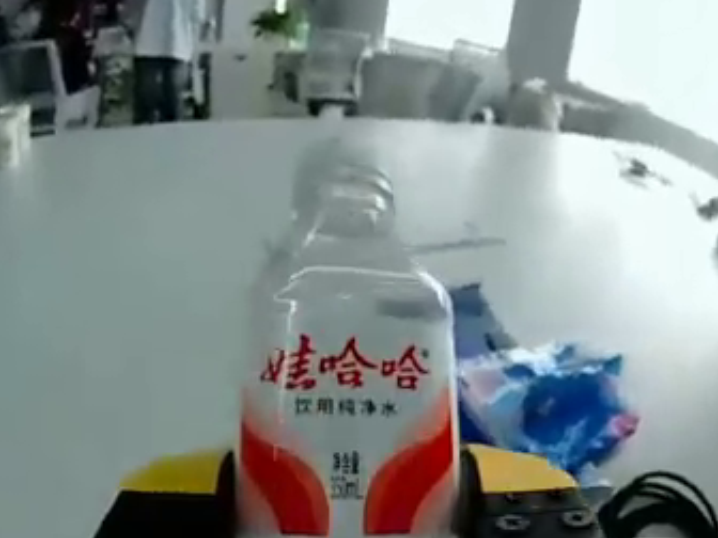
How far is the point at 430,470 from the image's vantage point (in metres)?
0.084

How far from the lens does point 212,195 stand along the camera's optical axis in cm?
56.3

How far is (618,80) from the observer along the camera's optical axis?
2193 mm

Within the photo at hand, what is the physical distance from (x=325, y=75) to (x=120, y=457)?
3.112m

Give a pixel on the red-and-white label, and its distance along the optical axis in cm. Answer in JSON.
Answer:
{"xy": [347, 438], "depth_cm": 8.5}

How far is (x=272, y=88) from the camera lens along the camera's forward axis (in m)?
3.053

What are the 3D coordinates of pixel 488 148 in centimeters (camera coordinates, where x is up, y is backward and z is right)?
(27.3, -98.3, 29.7)

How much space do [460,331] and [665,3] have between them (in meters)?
2.629

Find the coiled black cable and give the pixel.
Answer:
(669, 509)

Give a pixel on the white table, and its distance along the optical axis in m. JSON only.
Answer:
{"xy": [77, 312], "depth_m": 0.330}

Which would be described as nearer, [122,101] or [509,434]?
[509,434]

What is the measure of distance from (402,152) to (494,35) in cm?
282.4

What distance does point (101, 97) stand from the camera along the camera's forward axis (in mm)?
2293

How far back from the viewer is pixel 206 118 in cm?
282.6

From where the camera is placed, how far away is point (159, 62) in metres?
2.292

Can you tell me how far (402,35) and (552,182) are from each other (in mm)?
3684

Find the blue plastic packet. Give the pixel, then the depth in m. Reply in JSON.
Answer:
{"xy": [548, 402], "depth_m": 0.273}

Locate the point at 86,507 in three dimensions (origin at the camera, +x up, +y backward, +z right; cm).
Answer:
(-13.3, -19.3, -14.9)

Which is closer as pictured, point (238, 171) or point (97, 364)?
point (97, 364)

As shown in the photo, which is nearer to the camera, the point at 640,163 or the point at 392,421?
the point at 392,421

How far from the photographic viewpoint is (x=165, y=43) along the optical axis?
220.5cm
